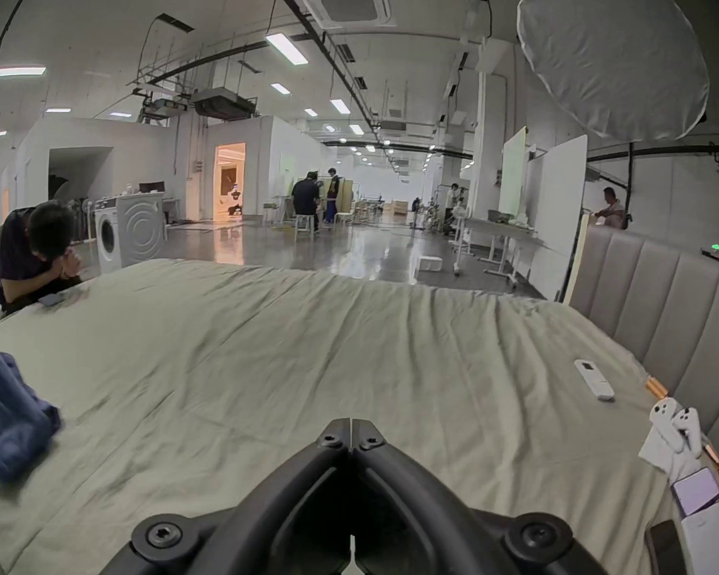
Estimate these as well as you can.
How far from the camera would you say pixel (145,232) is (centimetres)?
around 209.2 centimetres
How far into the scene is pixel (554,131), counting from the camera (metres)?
around 4.849 metres
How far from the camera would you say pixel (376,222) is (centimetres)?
around 692.8 centimetres
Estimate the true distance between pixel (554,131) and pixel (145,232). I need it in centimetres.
around 803.8 centimetres
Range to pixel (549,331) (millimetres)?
around 668 millimetres
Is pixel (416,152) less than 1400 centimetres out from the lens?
yes
